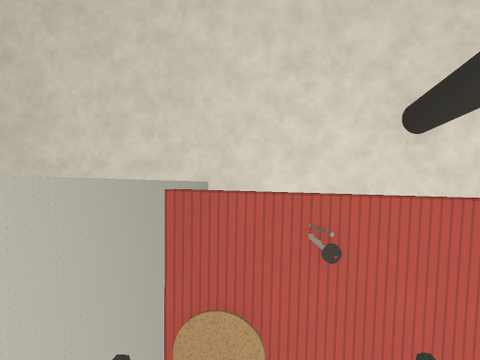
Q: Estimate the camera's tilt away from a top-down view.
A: 12 deg.
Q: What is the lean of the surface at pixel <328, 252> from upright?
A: 89 deg.
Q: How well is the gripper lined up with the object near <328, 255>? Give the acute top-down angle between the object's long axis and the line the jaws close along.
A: 41 deg.
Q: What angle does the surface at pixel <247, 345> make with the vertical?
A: 90 deg.
